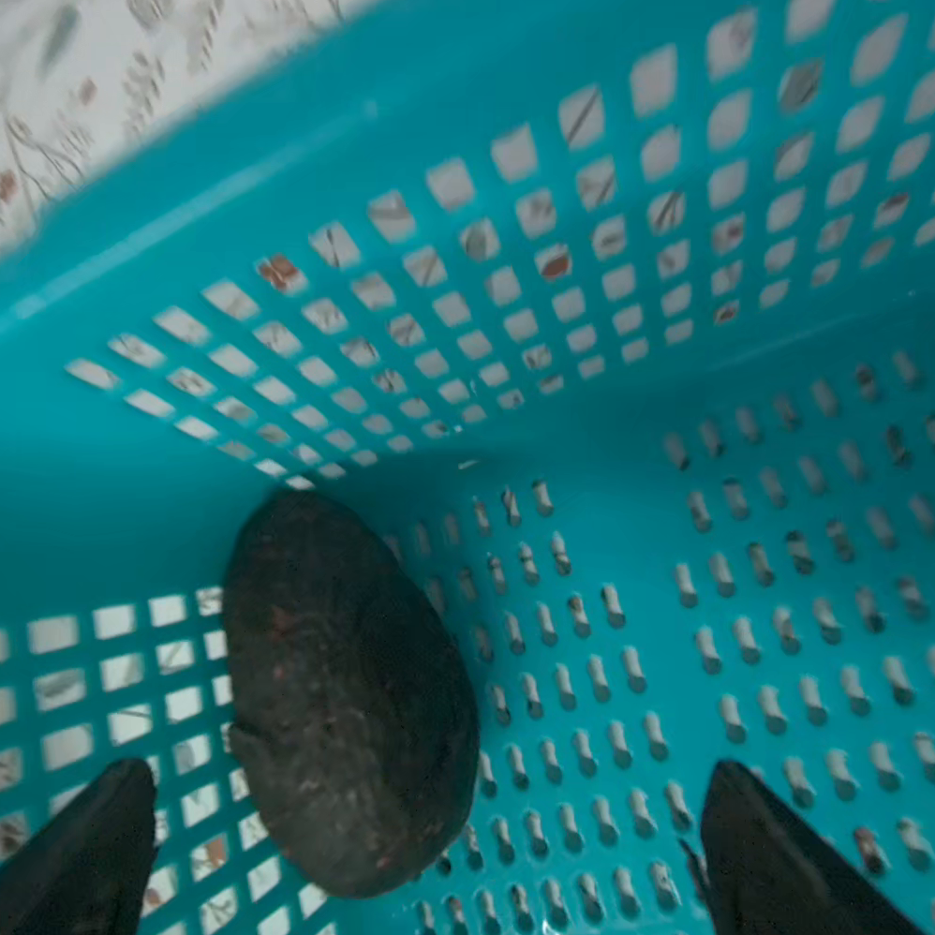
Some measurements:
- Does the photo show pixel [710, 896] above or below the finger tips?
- below
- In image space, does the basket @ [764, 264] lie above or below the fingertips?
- above
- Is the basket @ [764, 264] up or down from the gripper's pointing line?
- up
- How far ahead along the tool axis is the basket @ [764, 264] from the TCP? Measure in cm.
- 6.9 cm
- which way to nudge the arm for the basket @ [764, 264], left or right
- right
